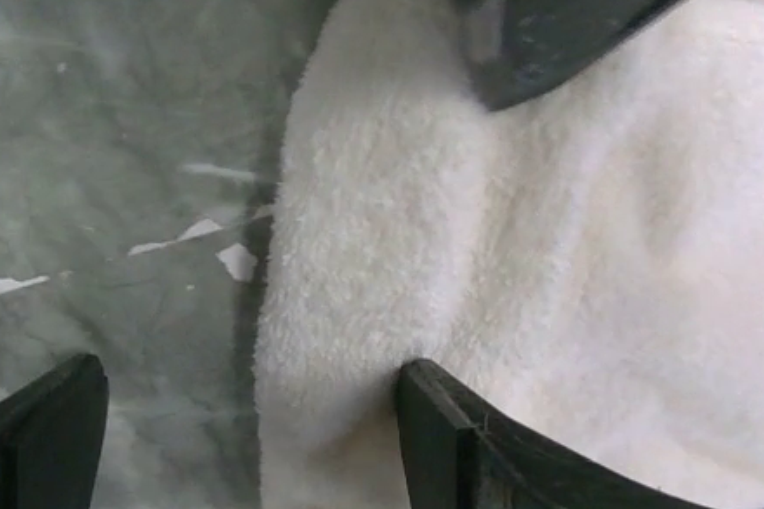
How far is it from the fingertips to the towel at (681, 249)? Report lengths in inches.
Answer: about 3.7 inches
